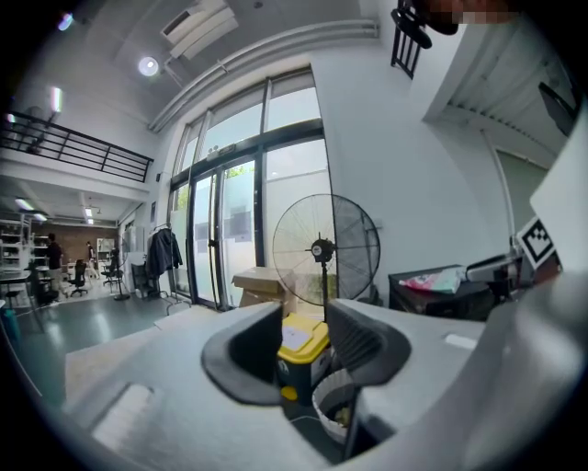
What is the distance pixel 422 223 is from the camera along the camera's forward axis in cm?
100.4

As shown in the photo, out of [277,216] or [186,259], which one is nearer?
[277,216]

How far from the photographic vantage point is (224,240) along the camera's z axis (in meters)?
1.968

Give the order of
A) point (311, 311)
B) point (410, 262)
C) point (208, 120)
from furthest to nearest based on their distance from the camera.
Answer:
point (208, 120) → point (311, 311) → point (410, 262)

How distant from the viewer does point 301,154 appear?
1.715m

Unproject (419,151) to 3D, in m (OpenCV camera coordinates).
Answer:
(1.187, -0.826, 1.001)

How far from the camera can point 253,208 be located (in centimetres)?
183.4

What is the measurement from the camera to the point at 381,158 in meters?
1.114

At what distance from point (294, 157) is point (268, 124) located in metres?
0.854

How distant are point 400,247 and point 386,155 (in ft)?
2.869

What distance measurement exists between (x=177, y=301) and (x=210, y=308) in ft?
2.606

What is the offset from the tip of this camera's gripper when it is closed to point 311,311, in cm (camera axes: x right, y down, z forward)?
(13.7, 91.4, 148.6)

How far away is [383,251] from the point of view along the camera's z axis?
1102 millimetres

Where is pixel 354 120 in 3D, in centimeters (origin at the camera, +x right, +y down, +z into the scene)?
(57.6, -121.1, 118.5)

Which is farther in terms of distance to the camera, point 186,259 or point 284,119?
point 186,259

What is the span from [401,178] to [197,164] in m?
3.279

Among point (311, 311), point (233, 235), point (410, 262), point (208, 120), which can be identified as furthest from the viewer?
point (208, 120)

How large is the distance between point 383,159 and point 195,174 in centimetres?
310.0

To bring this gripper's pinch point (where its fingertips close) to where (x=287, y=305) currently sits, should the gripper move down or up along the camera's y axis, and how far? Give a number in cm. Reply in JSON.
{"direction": "down", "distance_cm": 60.3}

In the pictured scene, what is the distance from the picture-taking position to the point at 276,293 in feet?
3.797

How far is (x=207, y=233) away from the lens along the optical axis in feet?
6.829

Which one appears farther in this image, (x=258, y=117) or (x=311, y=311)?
(x=258, y=117)

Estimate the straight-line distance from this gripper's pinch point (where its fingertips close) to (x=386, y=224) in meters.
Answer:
1.248

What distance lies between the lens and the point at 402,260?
1048mm

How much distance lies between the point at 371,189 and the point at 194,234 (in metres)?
2.844

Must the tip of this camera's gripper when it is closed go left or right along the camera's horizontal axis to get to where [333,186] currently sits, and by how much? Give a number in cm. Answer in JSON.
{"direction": "right", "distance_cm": 29.8}

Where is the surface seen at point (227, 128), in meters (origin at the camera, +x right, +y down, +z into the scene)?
(-1.433, -2.082, 2.151)
